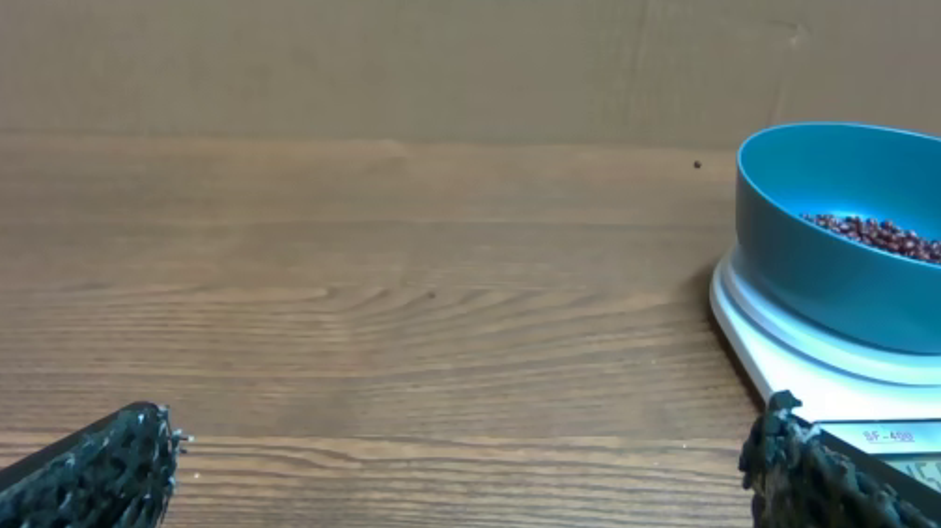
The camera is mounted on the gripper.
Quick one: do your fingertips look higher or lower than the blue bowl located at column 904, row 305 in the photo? lower
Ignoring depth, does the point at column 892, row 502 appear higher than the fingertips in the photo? no
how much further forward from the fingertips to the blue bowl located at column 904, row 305 160 millimetres
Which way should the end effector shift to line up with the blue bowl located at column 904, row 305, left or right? right
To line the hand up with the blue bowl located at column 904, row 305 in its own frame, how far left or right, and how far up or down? 199 millimetres to the right / 82 millimetres down
